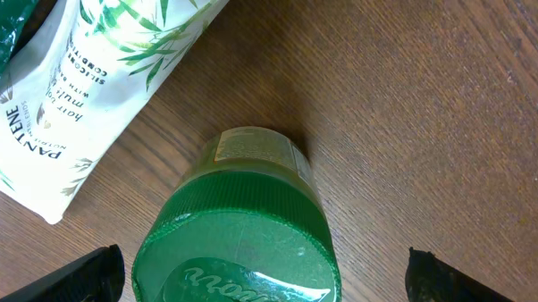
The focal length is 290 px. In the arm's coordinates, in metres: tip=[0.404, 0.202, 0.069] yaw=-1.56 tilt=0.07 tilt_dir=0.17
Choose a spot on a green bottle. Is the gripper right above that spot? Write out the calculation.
Green bottle: at (235, 264)
Going straight down, the gripper lands at: (256, 266)
Error right in the image: about -0.007 m
Error up in the image: about 0.007 m
Image right, in the arm's axes = (cos(yaw), sin(yaw)) = (cos(-1.56), sin(-1.56)) = (0.011, -1.000)
Image up, in the arm's axes = (-sin(yaw), cos(yaw)) = (1.000, 0.011)
Move = error right * image right + error up * image up = -0.007 * (0.011, -1.000) + 0.007 * (1.000, 0.011) = (0.007, 0.007) m
Target = tip + move = (0.404, 0.202) + (0.007, 0.007) = (0.411, 0.209) m
Length of the move = sqrt(0.007^2 + 0.007^2) = 0.010 m
Lined up (within 0.02 m)? 0.010 < 0.02, so yes
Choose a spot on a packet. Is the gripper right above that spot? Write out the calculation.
Packet: at (84, 76)
Going straight down, the gripper lands at: (256, 266)
Error right in the image: about -0.065 m
Error up in the image: about 0.057 m
Image right, in the arm's axes = (cos(yaw), sin(yaw)) = (cos(-1.56), sin(-1.56)) = (0.011, -1.000)
Image up, in the arm's axes = (-sin(yaw), cos(yaw)) = (1.000, 0.011)
Move = error right * image right + error up * image up = -0.065 * (0.011, -1.000) + 0.057 * (1.000, 0.011) = (0.056, 0.066) m
Target = tip + move = (0.404, 0.202) + (0.056, 0.066) = (0.460, 0.268) m
Length of the move = sqrt(0.056^2 + 0.066^2) = 0.087 m
Lined up (within 0.02 m)? 0.087 >= 0.02, so no
